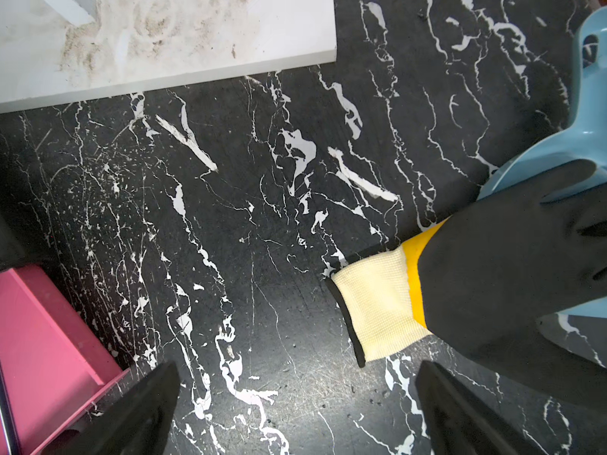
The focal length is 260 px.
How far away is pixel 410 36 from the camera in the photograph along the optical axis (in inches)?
8.98

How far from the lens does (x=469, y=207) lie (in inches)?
7.42

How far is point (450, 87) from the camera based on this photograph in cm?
22.3

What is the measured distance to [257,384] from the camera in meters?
0.233

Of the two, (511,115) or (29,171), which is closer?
(511,115)

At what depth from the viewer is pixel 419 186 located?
0.734 ft

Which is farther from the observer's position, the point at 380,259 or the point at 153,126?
the point at 153,126

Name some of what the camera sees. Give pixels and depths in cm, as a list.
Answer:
- glove (496, 275): 18.5 cm

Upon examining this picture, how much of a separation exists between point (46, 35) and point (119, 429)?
359 mm

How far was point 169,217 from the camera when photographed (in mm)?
246

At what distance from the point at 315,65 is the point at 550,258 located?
0.235m

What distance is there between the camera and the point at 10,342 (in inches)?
9.61

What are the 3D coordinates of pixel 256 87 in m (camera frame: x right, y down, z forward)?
(-0.045, -0.123, 0.241)

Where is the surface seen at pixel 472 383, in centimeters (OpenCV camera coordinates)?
(14.2, 12.3, 21.6)

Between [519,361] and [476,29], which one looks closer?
[519,361]

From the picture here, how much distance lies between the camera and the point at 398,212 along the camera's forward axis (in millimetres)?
225

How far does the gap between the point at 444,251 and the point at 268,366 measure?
0.176 metres

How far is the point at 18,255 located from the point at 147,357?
0.449 ft
